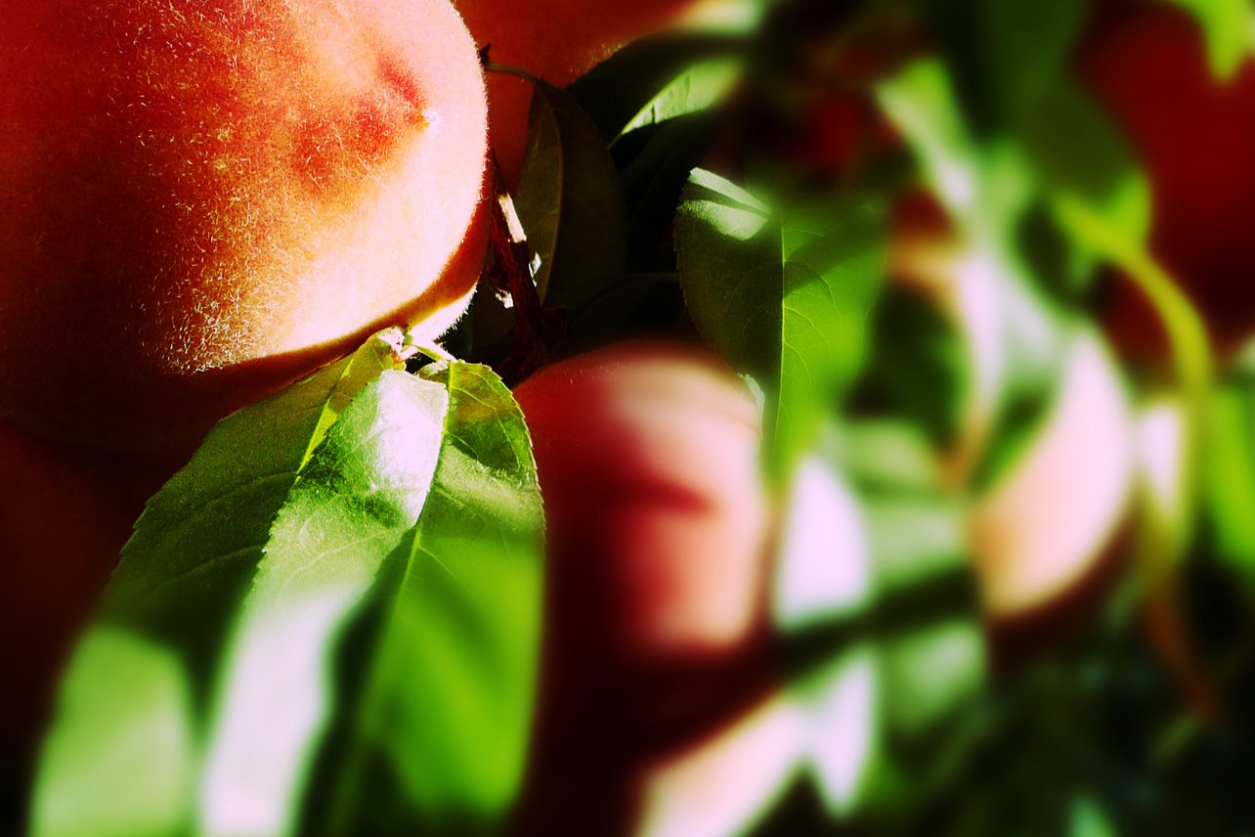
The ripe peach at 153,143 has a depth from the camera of 22.8 cm.
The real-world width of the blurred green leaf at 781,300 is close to 2.4 cm.
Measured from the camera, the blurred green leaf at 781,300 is 24.5 cm away.
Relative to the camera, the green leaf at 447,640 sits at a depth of 21.5 cm.
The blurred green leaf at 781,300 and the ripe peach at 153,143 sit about 7.8 cm from each other.
